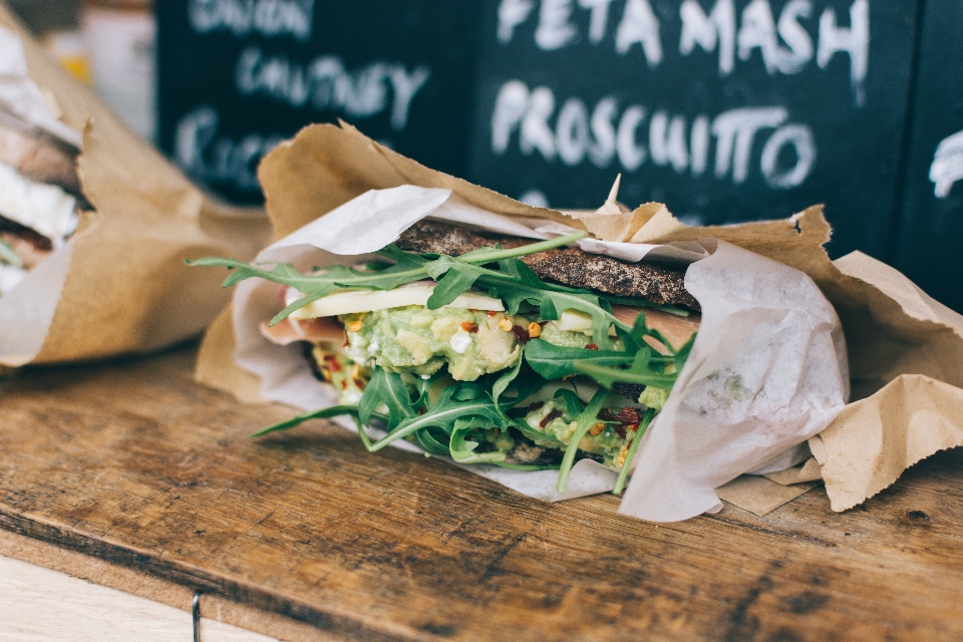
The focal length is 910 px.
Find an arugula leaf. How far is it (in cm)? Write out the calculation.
Pixel: (367, 277)
Edge pixels: (190, 265), (584, 235)
Apparent size = sqrt((584 - 190)^2 + (265 - 235)^2) = 395 px
Actual size ≈ 12.0 cm
Depth = focal length * actual size / apparent size = 910 * 12.0 / 395 = 27.6 cm
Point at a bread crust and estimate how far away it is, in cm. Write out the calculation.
Pixel: (562, 266)
Edge pixels: (402, 233), (697, 302)
Apparent size = sqrt((697 - 402)^2 + (302 - 233)^2) = 303 px
Actual size ≈ 8.6 cm
Depth = focal length * actual size / apparent size = 910 * 8.6 / 303 = 25.8 cm
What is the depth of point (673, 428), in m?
0.236
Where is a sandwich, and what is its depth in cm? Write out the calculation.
Pixel: (492, 347)
Edge pixels: (195, 263), (680, 367)
Apparent size = sqrt((680 - 195)^2 + (367 - 263)^2) = 496 px
Actual size ≈ 14.2 cm
Depth = focal length * actual size / apparent size = 910 * 14.2 / 496 = 26.1 cm
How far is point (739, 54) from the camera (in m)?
0.344
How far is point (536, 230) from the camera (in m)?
0.270
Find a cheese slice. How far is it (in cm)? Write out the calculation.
Pixel: (385, 300)
Edge pixels: (285, 302), (504, 304)
Apparent size = sqrt((504 - 285)^2 + (304 - 302)^2) = 219 px
Actual size ≈ 6.3 cm
Depth = focal length * actual size / apparent size = 910 * 6.3 / 219 = 26.2 cm
